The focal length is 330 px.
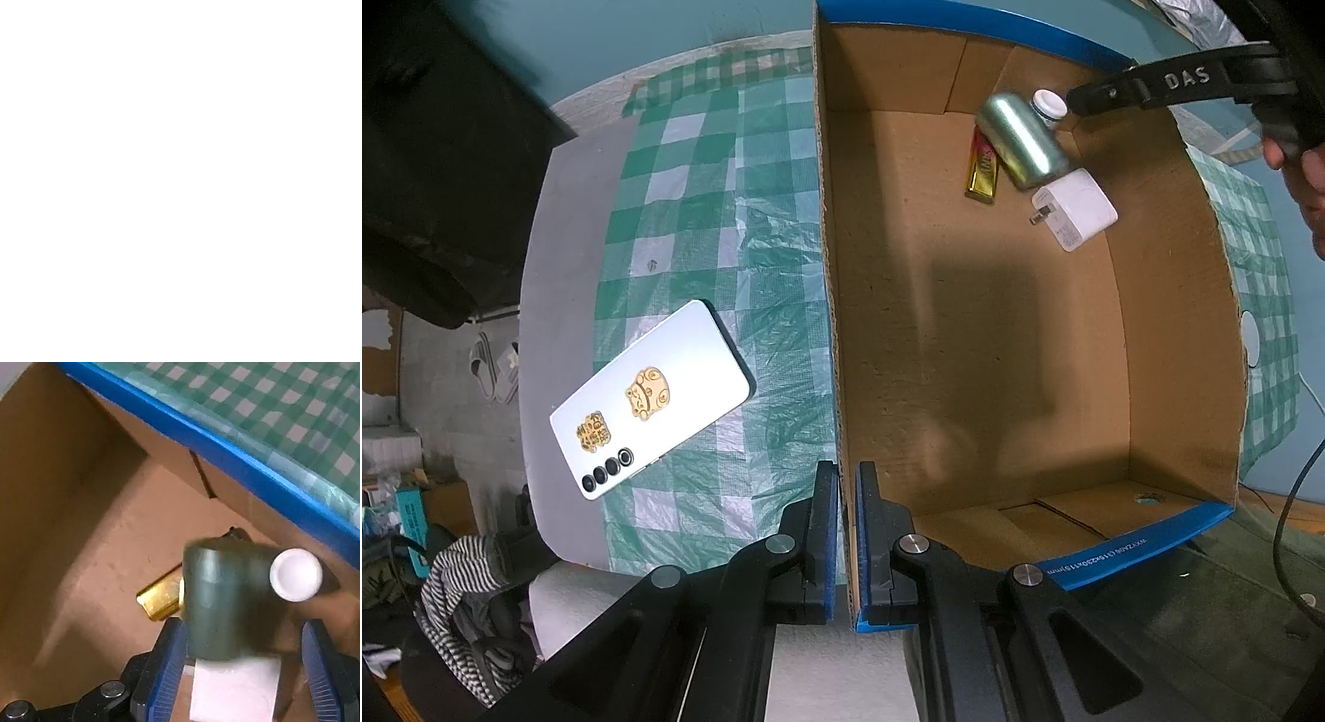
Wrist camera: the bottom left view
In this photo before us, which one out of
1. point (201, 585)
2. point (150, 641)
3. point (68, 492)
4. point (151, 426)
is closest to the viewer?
point (151, 426)

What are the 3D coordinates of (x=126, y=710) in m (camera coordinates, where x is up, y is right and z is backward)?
(-0.043, -0.016, -0.077)

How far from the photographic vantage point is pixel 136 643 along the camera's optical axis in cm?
22.1

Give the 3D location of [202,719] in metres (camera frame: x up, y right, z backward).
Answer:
(-0.106, 0.010, -0.177)

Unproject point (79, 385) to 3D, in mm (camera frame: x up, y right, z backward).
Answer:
(93, -65, -179)

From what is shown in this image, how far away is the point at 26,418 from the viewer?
165 mm

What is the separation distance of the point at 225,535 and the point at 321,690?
140 mm

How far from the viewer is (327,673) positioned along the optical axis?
78 mm

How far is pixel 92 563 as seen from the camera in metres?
0.24

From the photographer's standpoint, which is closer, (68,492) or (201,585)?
(201,585)

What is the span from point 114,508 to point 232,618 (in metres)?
0.12

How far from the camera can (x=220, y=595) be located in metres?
0.16

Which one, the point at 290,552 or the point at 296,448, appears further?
the point at 296,448

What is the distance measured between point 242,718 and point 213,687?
0.084 feet

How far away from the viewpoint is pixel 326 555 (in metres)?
0.14

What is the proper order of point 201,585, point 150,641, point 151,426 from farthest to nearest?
point 150,641 > point 201,585 > point 151,426

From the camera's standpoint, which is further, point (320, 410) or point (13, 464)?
point (320, 410)

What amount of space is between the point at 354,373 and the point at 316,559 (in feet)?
1.86

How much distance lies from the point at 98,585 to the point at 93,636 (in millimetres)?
37

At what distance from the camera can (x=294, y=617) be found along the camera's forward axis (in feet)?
0.65

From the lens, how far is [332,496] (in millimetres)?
204

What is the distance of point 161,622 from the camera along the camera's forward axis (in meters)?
0.22

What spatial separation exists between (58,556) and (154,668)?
0.18 m
